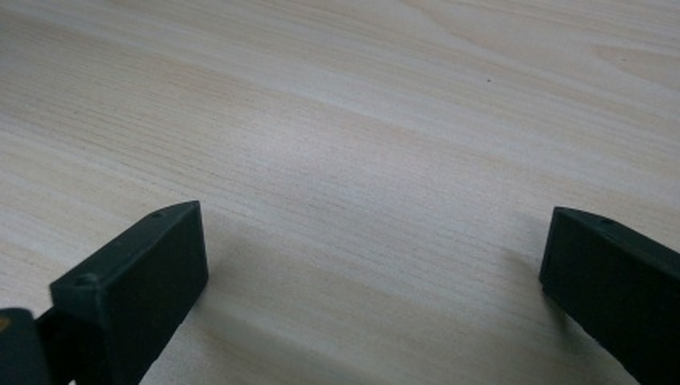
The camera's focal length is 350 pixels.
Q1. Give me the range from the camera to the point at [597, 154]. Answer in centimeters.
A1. 17.2 centimeters

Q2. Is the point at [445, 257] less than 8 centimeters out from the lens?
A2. no

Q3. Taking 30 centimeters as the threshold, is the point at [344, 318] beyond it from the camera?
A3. no

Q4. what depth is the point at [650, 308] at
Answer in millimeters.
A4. 72 millimeters

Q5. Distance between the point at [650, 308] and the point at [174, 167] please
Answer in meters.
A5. 0.175 meters

